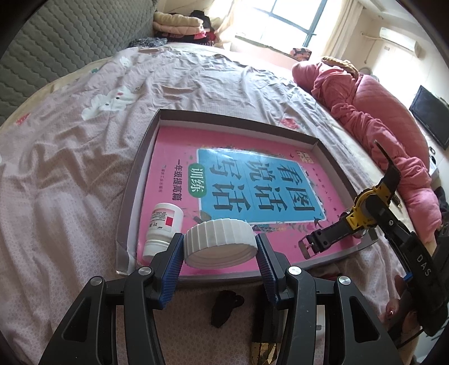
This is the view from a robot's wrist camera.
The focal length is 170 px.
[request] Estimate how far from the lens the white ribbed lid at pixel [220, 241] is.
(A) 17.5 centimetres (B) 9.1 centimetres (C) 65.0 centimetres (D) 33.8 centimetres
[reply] (B) 9.1 centimetres
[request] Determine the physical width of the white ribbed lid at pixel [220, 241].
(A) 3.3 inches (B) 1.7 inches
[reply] (B) 1.7 inches
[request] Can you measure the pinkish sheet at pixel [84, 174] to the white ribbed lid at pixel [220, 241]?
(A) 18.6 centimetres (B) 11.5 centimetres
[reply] (A) 18.6 centimetres
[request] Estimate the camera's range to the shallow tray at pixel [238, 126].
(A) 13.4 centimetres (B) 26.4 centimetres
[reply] (B) 26.4 centimetres
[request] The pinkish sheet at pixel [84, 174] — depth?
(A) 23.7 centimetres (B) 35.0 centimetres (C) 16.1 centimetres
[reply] (C) 16.1 centimetres
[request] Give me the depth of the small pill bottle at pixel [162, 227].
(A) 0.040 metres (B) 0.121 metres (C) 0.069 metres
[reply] (B) 0.121 metres
